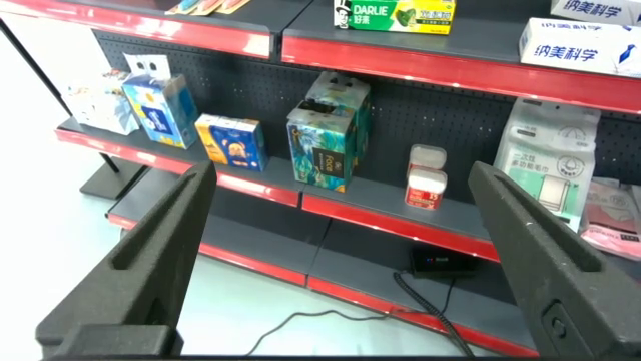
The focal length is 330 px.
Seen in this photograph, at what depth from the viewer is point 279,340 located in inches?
42.69

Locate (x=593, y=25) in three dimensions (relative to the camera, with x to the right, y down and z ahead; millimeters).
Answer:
(353, -210, 421)

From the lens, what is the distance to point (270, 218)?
115.5cm

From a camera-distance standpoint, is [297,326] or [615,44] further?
[297,326]

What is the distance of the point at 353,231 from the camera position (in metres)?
1.116

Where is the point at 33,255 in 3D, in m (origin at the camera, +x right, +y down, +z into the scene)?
(-1.143, 0.269, 1.291)

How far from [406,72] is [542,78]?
182mm

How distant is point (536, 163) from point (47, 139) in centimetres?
210.8

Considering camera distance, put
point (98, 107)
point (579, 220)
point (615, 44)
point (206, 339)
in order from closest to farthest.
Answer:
point (615, 44) < point (579, 220) < point (98, 107) < point (206, 339)

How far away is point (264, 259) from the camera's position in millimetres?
1053

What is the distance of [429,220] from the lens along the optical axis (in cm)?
74.8

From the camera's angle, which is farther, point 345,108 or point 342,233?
point 342,233

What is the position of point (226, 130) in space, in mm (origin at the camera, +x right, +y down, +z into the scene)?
(-225, -135, 780)

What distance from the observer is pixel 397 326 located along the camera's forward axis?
1.082 m

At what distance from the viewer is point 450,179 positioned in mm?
846

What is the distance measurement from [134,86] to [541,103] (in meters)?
0.964

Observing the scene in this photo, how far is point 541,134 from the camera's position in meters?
0.736

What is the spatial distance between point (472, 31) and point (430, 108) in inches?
12.47

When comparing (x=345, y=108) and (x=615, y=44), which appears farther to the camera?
(x=345, y=108)

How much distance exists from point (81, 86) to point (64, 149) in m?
0.887

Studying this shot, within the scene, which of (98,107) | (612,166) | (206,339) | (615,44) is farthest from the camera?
(206,339)

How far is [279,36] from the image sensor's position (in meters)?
0.539

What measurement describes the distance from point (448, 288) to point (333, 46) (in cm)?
81.8
